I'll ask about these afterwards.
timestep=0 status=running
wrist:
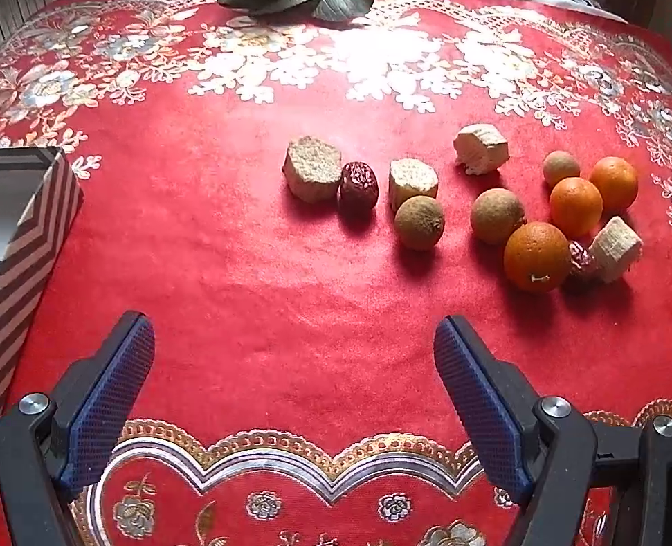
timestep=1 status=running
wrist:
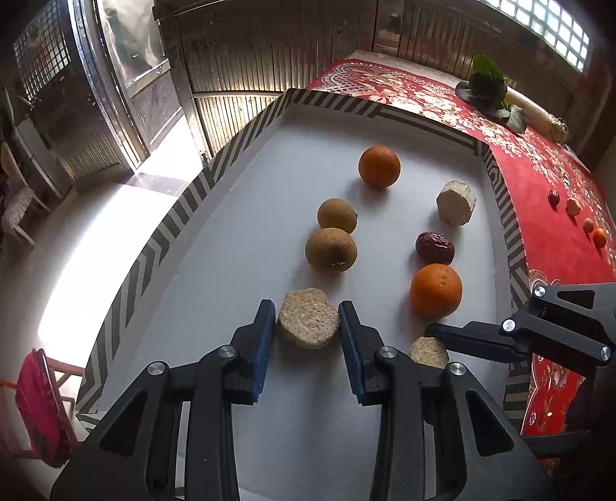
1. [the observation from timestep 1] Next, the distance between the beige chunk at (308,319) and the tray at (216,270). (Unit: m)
distance from the beige chunk at (308,319) to the tray at (216,270) is roughly 0.070 metres
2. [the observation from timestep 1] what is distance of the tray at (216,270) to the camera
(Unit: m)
The camera sees the tray at (216,270) at a depth of 0.143 metres.
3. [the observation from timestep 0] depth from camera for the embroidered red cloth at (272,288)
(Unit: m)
The camera sees the embroidered red cloth at (272,288) at a depth of 0.185 metres.
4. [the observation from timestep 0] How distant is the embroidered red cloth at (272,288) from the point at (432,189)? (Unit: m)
The real-world distance between the point at (432,189) and the embroidered red cloth at (272,288) is approximately 0.093 metres.
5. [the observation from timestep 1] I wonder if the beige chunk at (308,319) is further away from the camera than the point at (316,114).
No.
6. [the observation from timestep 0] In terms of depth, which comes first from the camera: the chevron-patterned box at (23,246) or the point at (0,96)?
When the chevron-patterned box at (23,246) and the point at (0,96) are compared by distance to the camera, the closer is the chevron-patterned box at (23,246).
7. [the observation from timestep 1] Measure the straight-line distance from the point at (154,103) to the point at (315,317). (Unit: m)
distance from the point at (154,103) to the point at (315,317) is roughly 2.176 metres
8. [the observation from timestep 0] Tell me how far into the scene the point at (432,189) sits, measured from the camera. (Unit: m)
The estimated depth of the point at (432,189) from the camera is 0.208 metres.
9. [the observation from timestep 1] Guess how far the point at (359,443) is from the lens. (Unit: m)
The image puts the point at (359,443) at a depth of 0.092 metres.
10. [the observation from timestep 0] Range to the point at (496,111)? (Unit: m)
The point at (496,111) is at a depth of 0.274 metres.
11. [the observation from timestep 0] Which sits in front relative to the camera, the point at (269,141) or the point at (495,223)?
Looking at the point at (269,141) and the point at (495,223), the camera sits closer to the point at (495,223).
